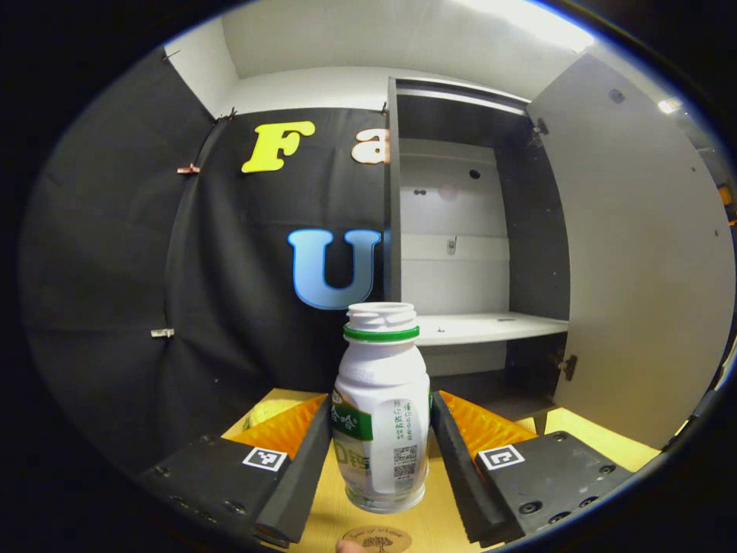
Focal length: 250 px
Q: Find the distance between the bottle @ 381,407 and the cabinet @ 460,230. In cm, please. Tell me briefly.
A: Roughly 66.3cm.
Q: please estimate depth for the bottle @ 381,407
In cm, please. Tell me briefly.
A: Somewhere near 9.6cm.
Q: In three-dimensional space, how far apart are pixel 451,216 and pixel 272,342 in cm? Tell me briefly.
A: Just about 75.9cm.
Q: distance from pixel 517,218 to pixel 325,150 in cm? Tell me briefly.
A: Roughly 78.0cm.
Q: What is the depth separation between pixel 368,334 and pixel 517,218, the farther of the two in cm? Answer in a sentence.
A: It's 48.1cm deeper.
